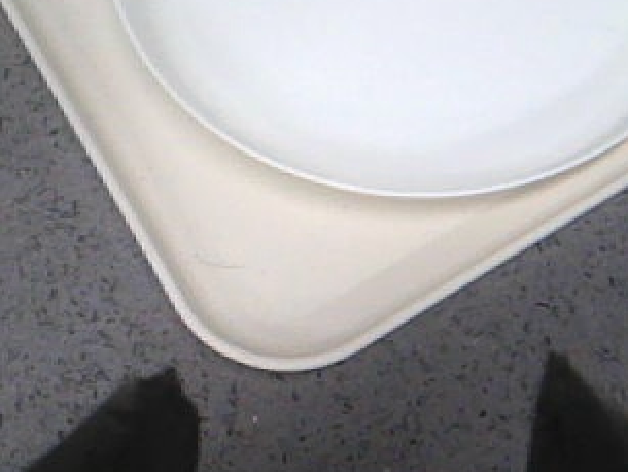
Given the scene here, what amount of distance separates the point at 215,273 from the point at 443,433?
0.075m

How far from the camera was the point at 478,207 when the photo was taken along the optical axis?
28.1 centimetres

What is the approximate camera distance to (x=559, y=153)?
280mm

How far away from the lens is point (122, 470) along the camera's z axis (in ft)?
0.328

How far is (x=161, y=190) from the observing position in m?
0.288

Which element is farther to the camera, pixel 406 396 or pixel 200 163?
pixel 200 163

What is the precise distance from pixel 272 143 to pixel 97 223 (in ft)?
0.177

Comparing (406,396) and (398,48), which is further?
(398,48)

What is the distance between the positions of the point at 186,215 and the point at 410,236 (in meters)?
0.063

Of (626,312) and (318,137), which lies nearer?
(626,312)

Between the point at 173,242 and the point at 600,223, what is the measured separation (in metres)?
0.118

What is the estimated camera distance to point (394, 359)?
0.267 m

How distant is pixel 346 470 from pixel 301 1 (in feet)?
0.465

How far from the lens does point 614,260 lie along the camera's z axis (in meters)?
0.273

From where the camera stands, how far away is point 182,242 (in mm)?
282

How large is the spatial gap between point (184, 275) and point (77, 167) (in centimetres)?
4.8

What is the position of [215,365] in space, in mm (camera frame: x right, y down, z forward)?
(-26, 34, 270)

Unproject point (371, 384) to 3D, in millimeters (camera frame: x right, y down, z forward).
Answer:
(15, 39, 265)

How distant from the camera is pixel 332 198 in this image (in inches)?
11.20

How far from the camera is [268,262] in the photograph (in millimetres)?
279

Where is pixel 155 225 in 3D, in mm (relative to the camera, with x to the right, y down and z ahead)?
(-44, -3, 283)
